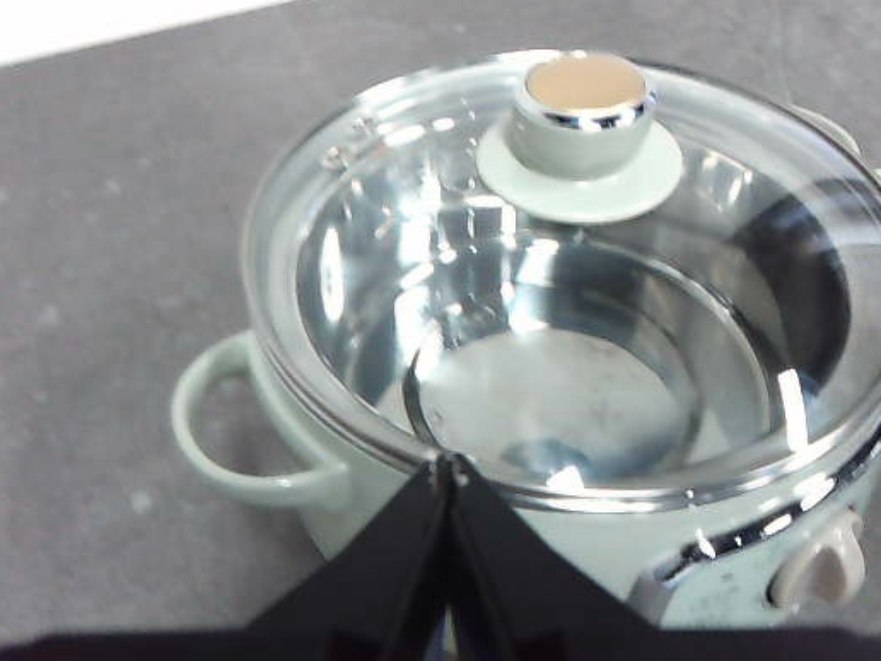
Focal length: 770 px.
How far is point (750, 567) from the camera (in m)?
0.24
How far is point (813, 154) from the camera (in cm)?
31.9
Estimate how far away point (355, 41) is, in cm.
70.4
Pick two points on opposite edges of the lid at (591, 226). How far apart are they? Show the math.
Actual size ~ 14.5 cm
Edge pixels: (535, 501), (625, 62)
Apparent size = sqrt((625 - 535)**2 + (501 - 62)**2) = 448 px
